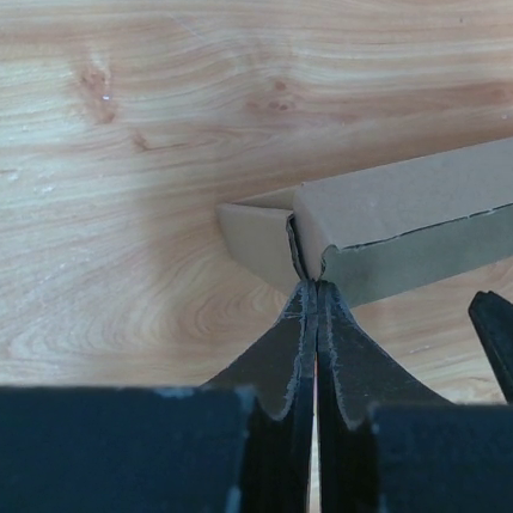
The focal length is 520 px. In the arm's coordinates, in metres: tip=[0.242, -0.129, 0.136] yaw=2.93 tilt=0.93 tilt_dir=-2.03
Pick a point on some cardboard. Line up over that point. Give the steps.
Cardboard: at (380, 228)
Where the gripper would land: (239, 262)
Gap right in the image ≈ 0.014 m
Gap up in the image ≈ 0.018 m
Image right, in the arm's axes = (cos(yaw), sin(yaw)) = (cos(2.93), sin(2.93)) = (-0.978, 0.210)
Image up, in the arm's axes = (-sin(yaw), cos(yaw)) = (-0.210, -0.978)
Move = gap right × image right + gap up × image up = 0.014 × (-0.978, 0.210) + 0.018 × (-0.210, -0.978) = (-0.017, -0.015) m
New position = tip + move = (0.242, -0.129) + (-0.017, -0.015) = (0.225, -0.144) m
Distance to move = √((-0.017)² + (-0.015)²) = 0.023 m
Lined up before the move (within 0.02 m)? 0.023 ≥ 0.02, so no
